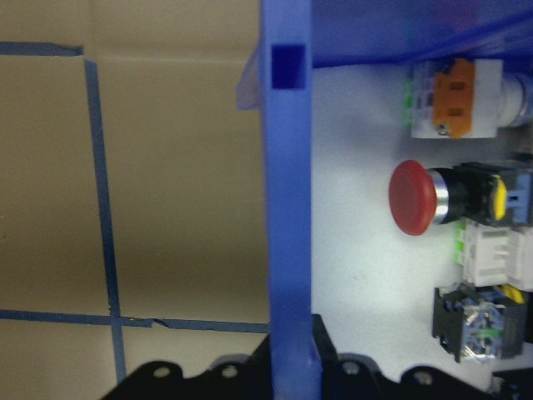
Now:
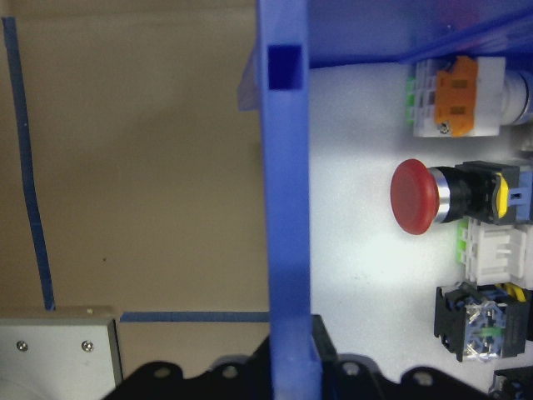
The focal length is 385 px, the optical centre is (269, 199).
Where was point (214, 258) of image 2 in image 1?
out of view
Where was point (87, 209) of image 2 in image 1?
out of view
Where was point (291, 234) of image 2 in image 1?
moved
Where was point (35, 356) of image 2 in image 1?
out of view
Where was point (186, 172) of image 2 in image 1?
out of view
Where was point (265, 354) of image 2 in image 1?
on the gripper
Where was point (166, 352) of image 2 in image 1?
out of view
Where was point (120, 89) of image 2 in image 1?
out of view
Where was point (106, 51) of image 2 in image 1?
out of view
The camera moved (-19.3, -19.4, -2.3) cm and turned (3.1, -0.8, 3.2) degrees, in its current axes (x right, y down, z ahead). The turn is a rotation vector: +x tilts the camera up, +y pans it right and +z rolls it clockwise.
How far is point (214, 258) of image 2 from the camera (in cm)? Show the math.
In image 1: out of view, so can't triangulate
Depth ≈ 32.6 cm
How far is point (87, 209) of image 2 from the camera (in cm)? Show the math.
In image 1: out of view, so can't triangulate
Depth ≈ 32.2 cm
